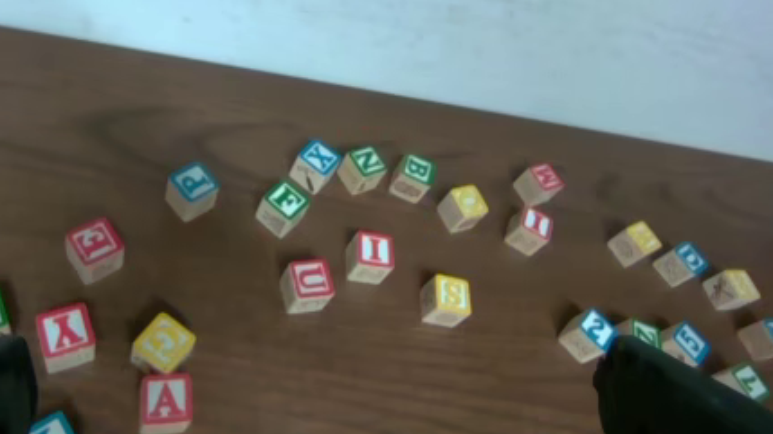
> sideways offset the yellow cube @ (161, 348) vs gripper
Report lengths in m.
0.098 m to the left
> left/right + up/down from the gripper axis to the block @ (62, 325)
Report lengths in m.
0.158 m to the left / 0.182 m down
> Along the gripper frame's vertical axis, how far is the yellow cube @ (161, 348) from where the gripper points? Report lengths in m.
0.202 m down
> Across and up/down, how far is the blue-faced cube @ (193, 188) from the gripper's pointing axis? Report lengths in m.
0.092 m to the left / 0.145 m down
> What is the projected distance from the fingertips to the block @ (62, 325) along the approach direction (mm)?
~214 mm
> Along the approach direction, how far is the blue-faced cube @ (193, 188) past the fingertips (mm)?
~328 mm
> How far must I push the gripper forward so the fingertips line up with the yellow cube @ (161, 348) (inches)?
~8.5 in
